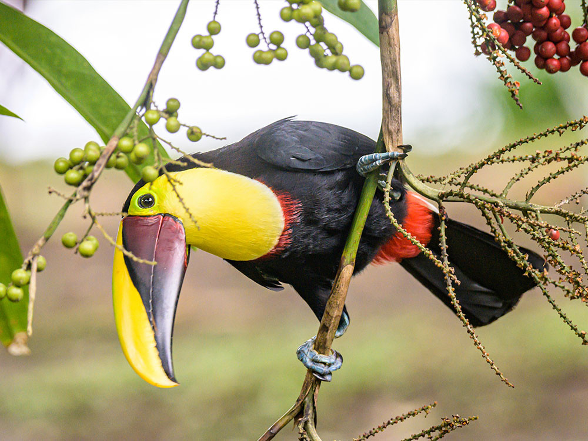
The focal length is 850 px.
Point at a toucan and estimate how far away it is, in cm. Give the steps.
Position in the image: (286, 235)
Endpoints: (118, 241), (538, 256)
Size in the image = sqrt((538 - 118)^2 + (256 - 241)^2) = 420 px
Actual size ≈ 39.5 cm
Depth = focal length * actual size / size in the image = 850 * 39.5 / 420 = 79.9 cm
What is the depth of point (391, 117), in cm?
68.2
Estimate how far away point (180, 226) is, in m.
0.753
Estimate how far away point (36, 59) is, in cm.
72.8
